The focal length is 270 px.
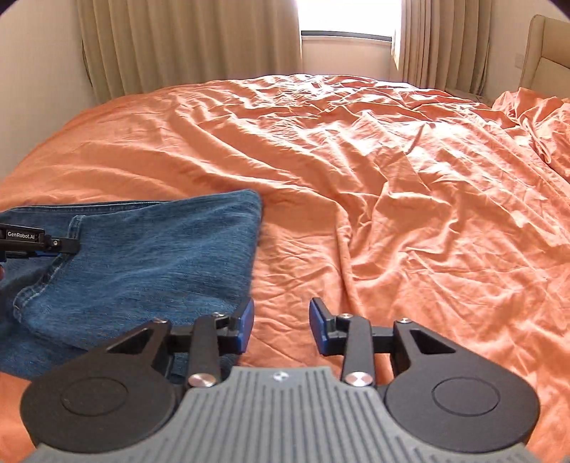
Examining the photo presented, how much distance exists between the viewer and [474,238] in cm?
24.9

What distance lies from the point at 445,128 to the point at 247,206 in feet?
1.510

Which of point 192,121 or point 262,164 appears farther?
point 192,121

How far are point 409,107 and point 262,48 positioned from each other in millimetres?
925

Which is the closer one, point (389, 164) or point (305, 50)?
point (389, 164)

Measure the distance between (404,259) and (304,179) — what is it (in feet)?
0.529

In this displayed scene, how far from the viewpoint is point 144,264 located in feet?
0.751

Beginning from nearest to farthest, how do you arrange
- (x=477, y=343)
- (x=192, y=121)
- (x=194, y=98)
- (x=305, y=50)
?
(x=477, y=343) → (x=192, y=121) → (x=194, y=98) → (x=305, y=50)

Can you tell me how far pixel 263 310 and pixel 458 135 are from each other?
0.503 meters

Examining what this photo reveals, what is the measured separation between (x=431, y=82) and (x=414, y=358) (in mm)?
1478

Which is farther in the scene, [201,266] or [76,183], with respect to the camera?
[76,183]

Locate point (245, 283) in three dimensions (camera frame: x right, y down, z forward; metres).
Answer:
(-0.031, 0.035, 0.213)

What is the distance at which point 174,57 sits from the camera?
44.90 inches

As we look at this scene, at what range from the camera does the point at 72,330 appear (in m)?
0.161

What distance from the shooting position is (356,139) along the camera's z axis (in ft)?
1.286

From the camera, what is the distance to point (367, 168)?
1.087 ft

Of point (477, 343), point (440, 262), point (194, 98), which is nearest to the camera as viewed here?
point (477, 343)

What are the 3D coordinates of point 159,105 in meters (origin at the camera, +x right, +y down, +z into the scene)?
(-0.362, -0.392, 0.635)

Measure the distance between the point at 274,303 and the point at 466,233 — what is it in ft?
0.764

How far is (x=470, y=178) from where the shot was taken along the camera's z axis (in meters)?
0.321

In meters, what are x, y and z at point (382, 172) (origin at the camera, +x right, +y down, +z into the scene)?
(0.131, -0.091, 0.328)

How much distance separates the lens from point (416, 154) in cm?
36.6

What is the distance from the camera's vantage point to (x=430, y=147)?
0.384m
